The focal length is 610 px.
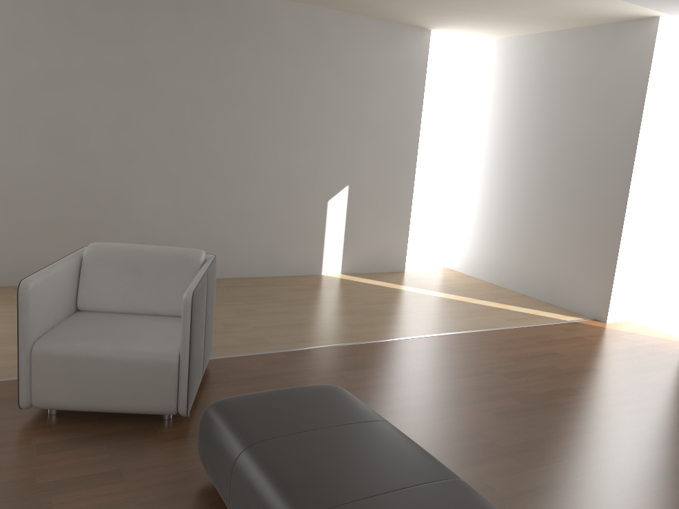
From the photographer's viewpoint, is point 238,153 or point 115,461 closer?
point 115,461

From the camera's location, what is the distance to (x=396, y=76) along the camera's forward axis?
6276mm

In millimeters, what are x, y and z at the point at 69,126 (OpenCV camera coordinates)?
(-2162, -1026, 4891)

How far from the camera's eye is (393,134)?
640 centimetres

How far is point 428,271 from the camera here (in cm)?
700

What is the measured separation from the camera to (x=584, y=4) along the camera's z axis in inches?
188

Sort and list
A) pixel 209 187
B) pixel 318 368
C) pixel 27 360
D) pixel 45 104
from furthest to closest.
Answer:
pixel 209 187, pixel 45 104, pixel 318 368, pixel 27 360

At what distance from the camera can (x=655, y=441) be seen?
3162 millimetres

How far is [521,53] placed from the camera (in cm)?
622

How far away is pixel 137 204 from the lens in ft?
17.3

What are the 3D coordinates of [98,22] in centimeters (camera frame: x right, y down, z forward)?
(-191, -184, 484)

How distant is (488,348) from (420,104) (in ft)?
10.1

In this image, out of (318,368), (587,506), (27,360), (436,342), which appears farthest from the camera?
(436,342)

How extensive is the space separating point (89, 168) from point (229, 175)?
120 cm

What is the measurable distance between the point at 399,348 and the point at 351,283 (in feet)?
6.16

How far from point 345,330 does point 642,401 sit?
201 cm

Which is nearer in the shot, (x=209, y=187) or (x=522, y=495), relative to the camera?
(x=522, y=495)

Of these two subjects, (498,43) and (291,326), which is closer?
(291,326)

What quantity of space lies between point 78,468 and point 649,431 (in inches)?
111

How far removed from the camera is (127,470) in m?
2.48

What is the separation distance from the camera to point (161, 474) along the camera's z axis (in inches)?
97.0

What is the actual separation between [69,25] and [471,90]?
4.17 m

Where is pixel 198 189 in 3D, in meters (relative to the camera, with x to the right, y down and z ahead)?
(-1.27, -0.59, 5.51)
